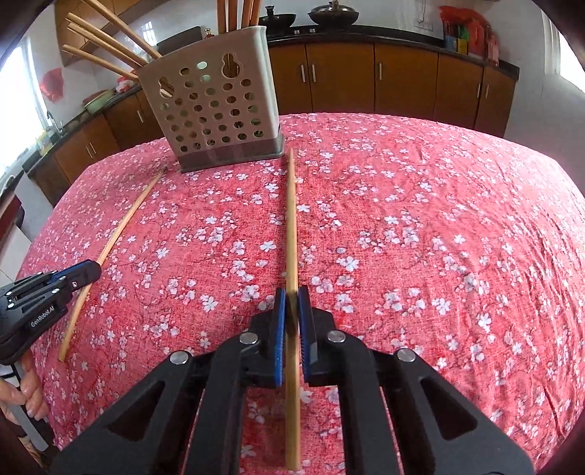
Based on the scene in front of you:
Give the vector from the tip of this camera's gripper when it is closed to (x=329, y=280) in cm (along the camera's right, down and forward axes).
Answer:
(2.1, -1.0, 0.5)

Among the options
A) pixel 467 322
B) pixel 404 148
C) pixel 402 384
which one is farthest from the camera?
pixel 404 148

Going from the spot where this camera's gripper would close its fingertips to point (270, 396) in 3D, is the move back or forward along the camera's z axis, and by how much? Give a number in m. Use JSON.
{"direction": "back", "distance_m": 0.035}

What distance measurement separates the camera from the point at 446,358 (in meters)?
0.09

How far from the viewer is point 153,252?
0.17 metres

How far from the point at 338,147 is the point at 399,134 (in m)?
0.10

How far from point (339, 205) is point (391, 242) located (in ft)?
0.17

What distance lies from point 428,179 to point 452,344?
0.15 metres

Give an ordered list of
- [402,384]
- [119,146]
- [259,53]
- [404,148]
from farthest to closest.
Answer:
1. [119,146]
2. [404,148]
3. [259,53]
4. [402,384]

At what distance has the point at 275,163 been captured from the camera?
22.6 centimetres

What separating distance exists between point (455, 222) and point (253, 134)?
206 mm

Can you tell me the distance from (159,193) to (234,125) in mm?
117

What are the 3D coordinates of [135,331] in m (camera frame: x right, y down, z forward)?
(-0.111, 0.067, 0.122)

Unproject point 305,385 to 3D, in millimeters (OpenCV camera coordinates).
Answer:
(7, 75, 97)

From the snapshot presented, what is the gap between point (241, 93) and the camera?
0.17 meters

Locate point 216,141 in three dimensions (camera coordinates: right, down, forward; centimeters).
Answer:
(-8.1, -10.2, 21.6)

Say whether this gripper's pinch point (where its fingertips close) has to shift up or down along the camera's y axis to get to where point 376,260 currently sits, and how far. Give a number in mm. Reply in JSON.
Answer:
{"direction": "up", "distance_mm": 22}

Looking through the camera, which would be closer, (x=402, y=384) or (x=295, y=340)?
(x=402, y=384)

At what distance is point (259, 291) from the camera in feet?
0.44

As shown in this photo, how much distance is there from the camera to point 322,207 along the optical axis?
0.18 m

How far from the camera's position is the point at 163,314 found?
5.12 inches

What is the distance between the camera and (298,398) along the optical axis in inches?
3.59

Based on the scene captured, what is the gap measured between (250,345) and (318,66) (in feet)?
4.35

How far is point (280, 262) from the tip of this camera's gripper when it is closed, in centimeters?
2.9

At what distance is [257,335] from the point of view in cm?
8.0

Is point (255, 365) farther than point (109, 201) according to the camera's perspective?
No

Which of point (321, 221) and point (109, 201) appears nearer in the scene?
point (321, 221)
